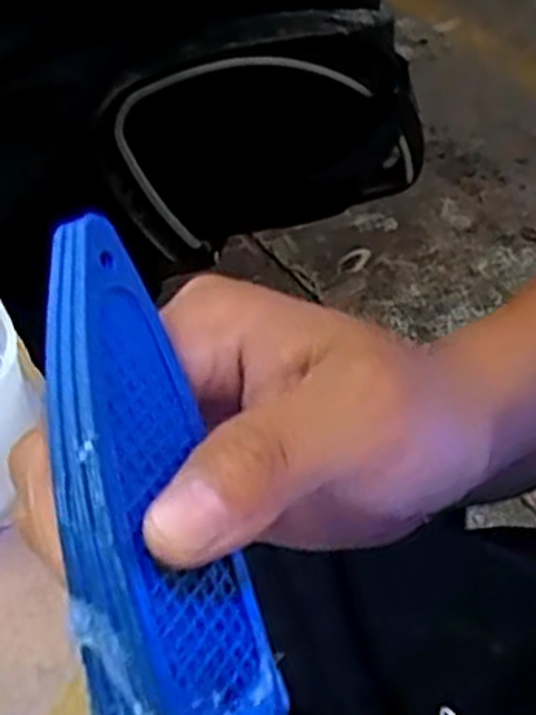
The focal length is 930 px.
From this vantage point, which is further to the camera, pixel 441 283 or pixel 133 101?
pixel 441 283

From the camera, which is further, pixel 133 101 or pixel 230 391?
pixel 133 101

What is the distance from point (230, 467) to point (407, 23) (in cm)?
226.1

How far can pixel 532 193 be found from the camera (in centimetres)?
175.8

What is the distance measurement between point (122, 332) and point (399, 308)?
1.350 meters

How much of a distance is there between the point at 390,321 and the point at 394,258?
142 millimetres

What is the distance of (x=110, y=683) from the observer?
17.6cm

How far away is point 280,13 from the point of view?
0.810 meters

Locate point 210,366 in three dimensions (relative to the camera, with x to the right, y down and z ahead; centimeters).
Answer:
(-1.2, 0.2, 20.6)

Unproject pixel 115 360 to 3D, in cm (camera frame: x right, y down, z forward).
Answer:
(-3.0, 0.0, 18.4)

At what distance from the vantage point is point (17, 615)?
318mm

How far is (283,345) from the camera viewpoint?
0.689ft

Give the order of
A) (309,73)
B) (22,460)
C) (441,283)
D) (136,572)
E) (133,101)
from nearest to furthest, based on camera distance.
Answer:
1. (136,572)
2. (22,460)
3. (133,101)
4. (309,73)
5. (441,283)

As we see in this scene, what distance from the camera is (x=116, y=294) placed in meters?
0.188

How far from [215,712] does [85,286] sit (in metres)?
0.085

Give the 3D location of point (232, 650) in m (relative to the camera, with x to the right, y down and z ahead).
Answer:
(-0.007, 0.058, 0.189)

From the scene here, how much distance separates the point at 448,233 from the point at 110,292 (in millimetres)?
1522

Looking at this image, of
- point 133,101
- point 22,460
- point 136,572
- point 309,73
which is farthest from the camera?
point 309,73

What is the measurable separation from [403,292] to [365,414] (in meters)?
1.359

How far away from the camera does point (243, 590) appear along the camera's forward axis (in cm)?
19.5

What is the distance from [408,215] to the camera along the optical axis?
1663 millimetres

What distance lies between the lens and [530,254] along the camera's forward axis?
161.8 centimetres

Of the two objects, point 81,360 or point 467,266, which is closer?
point 81,360
